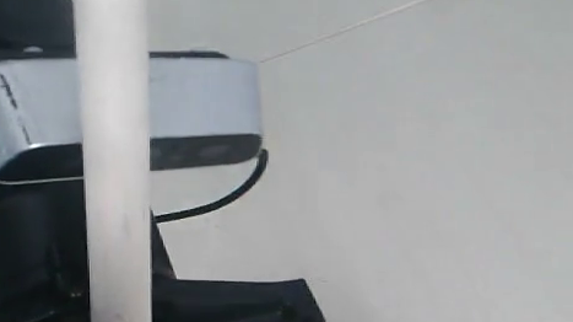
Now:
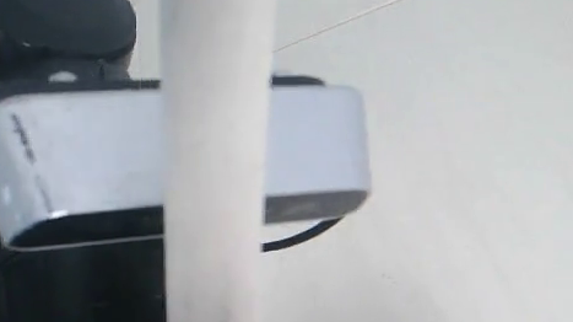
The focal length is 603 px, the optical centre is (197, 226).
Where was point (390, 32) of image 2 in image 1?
[338, 56]
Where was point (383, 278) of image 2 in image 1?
[321, 277]
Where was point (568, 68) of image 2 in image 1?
[493, 91]
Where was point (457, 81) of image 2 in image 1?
[395, 102]
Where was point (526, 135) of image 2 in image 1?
[453, 151]
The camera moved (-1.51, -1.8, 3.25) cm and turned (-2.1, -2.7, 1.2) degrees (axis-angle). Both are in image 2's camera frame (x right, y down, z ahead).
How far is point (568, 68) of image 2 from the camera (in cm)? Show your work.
Match in image 1: (493, 91)
Lens distortion: small
With the camera's turn undone = (493, 91) rotated by (2.1, 2.7, -1.2) degrees = (529, 57)
Disparity in x = 529 - 568 = -39 px
Pixels from centre = 529 - 197 = 332 px
Depth = (focal length × move right - pixels from centre × move ahead) / disparity = (603 × (-1.51) - 332 × 3.25) / (-39) = (-910.53 - 1079) / (-39) = -1989.53 / (-39) = 51.0 cm
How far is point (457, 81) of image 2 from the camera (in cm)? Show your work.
Match in image 1: (395, 102)
Lens distortion: small
With the camera's turn undone = (395, 102) rotated by (2.1, 2.7, -1.2) degrees = (426, 72)
Disparity in x = 426 - 457 = -31 px
Pixels from centre = 426 - 197 = 229 px
Depth = (focal length × move right - pixels from centre × move ahead) / disparity = (603 × (-1.51) - 229 × 3.25) / (-31) = (-910.53 - 744.25) / (-31) = -1654.78 / (-31) = 53.4 cm
